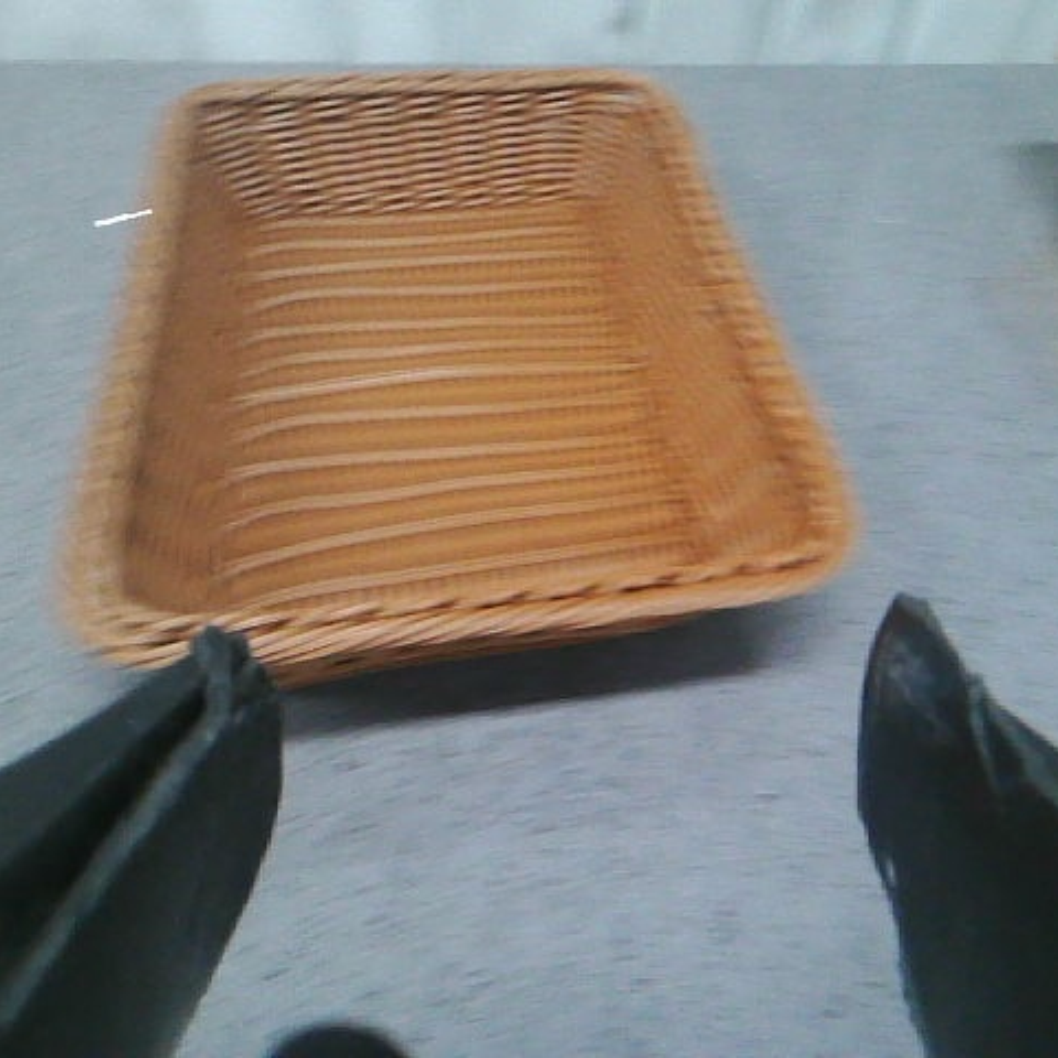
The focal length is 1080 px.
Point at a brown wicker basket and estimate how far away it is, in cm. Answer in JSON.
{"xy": [455, 395], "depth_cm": 45.7}
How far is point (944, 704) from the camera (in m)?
0.098
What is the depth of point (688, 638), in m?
0.391
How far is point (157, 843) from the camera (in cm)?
8.3
